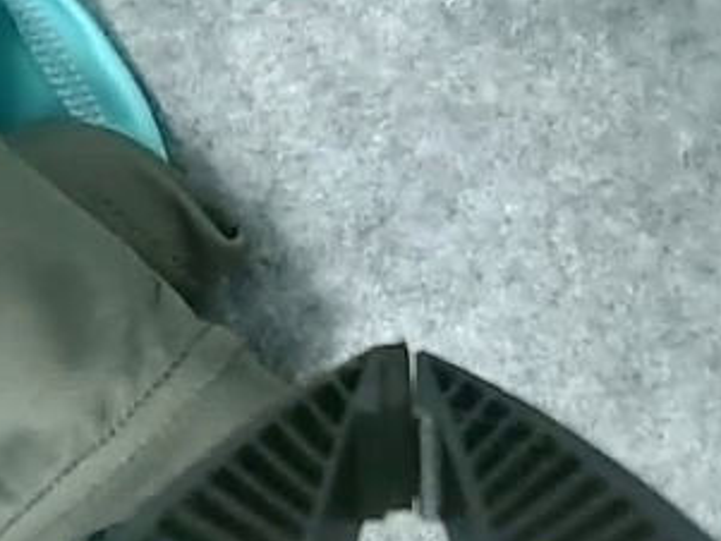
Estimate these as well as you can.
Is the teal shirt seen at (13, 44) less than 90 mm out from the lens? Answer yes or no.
no
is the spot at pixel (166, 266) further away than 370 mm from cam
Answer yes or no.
no
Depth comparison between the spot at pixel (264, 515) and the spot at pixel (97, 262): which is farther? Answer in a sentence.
It's the spot at pixel (97, 262).
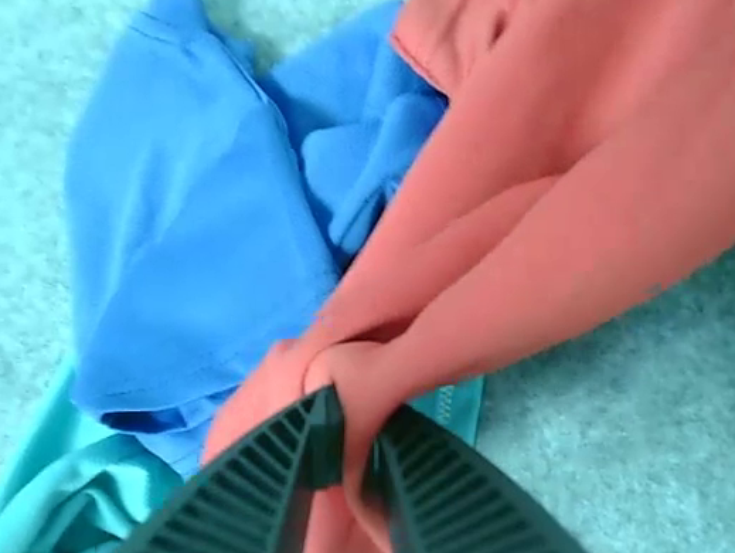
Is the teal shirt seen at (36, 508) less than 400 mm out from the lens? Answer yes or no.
yes
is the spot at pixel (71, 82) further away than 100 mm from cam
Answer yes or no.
yes
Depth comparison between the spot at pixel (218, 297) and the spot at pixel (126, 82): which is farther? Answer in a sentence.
It's the spot at pixel (126, 82).
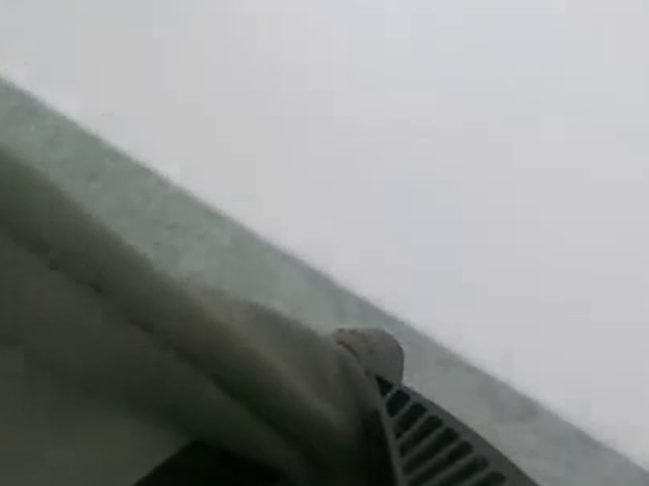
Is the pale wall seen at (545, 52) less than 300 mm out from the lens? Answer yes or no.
no
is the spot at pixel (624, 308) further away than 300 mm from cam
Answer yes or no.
yes
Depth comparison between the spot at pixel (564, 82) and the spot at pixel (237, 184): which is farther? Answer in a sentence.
It's the spot at pixel (237, 184).
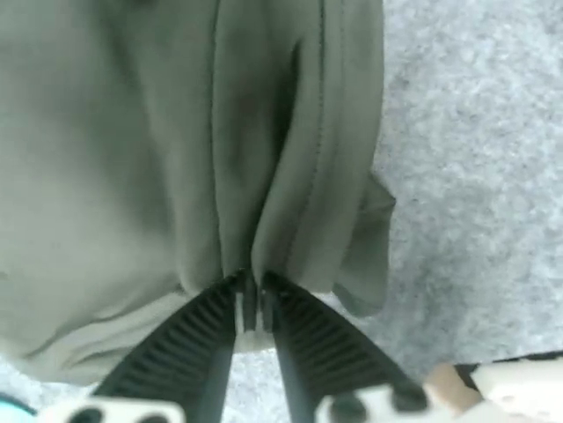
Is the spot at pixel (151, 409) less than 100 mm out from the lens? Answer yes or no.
yes
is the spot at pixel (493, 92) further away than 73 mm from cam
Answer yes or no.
yes
